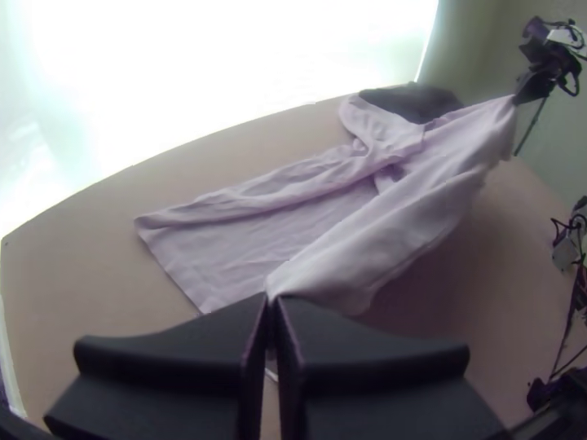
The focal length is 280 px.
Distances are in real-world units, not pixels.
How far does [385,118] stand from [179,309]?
1.775 feet

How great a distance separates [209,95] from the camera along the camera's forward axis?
1.928 ft

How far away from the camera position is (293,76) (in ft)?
2.286

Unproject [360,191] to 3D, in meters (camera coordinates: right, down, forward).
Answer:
(0.111, -0.048, 0.454)

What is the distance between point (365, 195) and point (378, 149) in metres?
0.111

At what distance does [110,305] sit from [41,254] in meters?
0.179

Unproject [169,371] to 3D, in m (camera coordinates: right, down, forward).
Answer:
(-0.019, 0.024, 0.037)

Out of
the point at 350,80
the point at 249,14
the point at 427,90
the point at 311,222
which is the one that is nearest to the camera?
the point at 311,222

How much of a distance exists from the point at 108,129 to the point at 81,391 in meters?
0.608

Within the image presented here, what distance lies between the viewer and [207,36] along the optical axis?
1.580 feet

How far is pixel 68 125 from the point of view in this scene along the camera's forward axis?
0.406 metres

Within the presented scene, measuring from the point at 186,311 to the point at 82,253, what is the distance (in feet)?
0.636

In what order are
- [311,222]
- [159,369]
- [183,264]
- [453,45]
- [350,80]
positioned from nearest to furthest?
[159,369] → [183,264] → [311,222] → [350,80] → [453,45]

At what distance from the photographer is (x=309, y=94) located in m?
0.775

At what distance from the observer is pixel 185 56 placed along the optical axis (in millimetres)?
485

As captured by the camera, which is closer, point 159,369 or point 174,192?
point 159,369

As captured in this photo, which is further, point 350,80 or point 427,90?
point 350,80

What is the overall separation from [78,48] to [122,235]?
1.209 feet

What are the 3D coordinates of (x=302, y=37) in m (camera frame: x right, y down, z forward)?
(0.032, -0.476, 0.621)

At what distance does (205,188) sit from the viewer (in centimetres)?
42.8

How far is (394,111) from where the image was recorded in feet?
1.982

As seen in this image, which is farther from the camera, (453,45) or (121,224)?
(453,45)

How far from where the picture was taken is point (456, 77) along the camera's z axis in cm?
129.3
